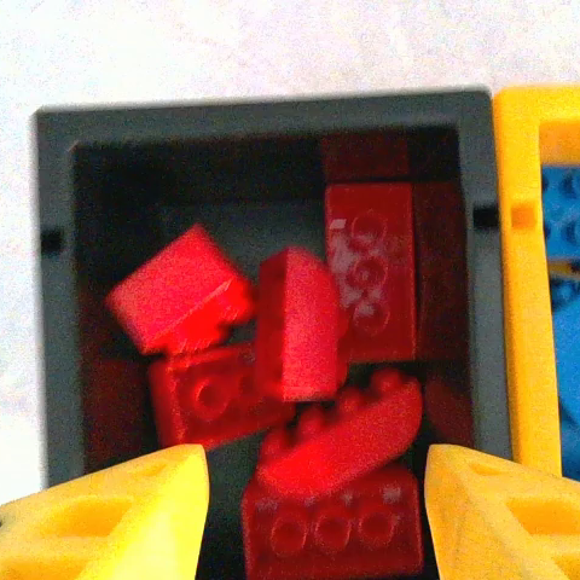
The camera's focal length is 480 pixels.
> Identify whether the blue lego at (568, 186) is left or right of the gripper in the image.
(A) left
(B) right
(B)
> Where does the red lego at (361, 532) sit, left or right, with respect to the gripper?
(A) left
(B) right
(B)
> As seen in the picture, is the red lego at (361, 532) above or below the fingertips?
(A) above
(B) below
(B)
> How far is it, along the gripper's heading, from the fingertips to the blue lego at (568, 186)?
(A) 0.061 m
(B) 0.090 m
(B)
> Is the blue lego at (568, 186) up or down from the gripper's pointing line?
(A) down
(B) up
(B)
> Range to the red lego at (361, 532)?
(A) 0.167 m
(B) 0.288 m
(A)
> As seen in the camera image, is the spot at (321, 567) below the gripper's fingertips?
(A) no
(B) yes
(B)
